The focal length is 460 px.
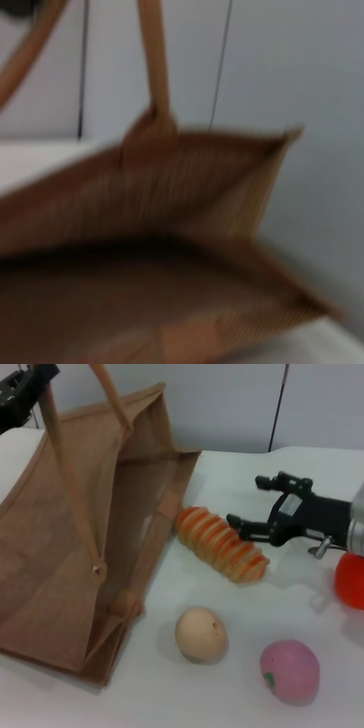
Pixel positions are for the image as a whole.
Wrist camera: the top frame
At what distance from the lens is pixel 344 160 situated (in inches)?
16.40

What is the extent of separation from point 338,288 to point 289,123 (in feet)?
0.551

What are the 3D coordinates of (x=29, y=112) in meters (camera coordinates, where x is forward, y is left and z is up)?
(0.838, 0.277, 0.126)

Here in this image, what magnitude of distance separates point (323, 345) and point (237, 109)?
0.913 ft

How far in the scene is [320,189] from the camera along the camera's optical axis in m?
0.441

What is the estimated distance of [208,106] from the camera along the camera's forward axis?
1.882ft

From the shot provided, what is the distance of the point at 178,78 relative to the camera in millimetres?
619

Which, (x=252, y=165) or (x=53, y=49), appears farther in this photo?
(x=53, y=49)

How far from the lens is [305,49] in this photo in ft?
1.465

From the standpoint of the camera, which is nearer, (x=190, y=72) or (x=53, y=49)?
(x=190, y=72)

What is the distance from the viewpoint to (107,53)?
2.555 ft

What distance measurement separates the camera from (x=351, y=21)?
40.5cm

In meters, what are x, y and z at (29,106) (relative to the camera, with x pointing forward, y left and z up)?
(0.834, 0.276, 0.136)

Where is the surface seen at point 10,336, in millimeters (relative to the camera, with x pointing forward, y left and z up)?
(279, 103, -93)

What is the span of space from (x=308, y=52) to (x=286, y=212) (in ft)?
0.524

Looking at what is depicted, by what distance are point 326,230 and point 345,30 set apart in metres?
0.182

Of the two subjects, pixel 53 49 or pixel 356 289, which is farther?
pixel 53 49

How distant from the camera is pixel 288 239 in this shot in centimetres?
47.6

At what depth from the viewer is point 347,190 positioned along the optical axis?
0.418m

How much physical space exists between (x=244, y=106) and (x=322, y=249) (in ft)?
0.596

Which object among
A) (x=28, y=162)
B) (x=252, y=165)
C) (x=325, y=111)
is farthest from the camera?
(x=28, y=162)

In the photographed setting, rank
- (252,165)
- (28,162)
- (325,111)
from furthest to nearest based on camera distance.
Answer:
1. (28,162)
2. (325,111)
3. (252,165)
